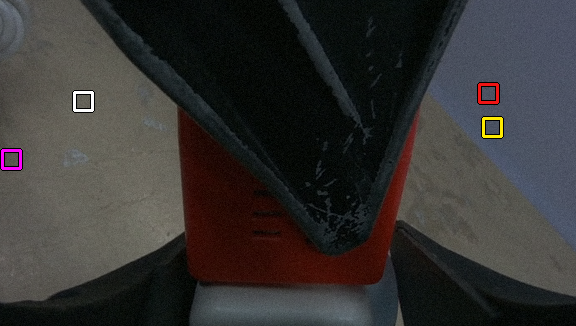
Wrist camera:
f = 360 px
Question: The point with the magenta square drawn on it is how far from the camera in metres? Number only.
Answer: 0.258

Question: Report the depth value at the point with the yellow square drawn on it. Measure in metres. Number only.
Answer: 0.575

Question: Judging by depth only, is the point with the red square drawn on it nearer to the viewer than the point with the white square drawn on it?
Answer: no

